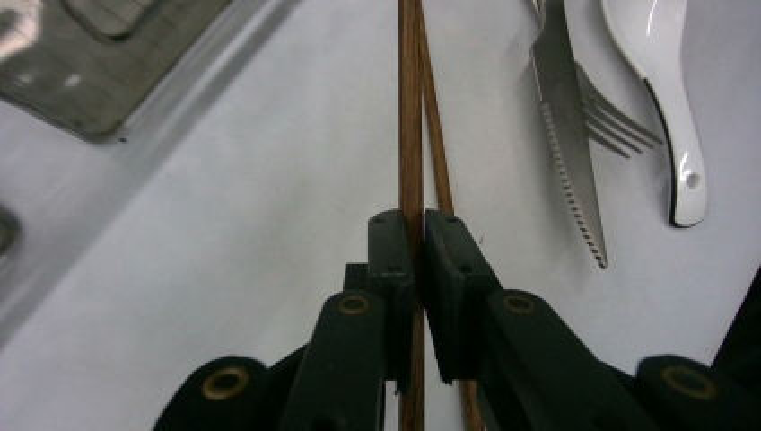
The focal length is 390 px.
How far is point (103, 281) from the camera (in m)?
0.154
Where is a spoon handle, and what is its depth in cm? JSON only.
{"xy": [688, 205], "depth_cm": 17.3}
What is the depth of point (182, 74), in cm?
16.8
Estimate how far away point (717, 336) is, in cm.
17.1
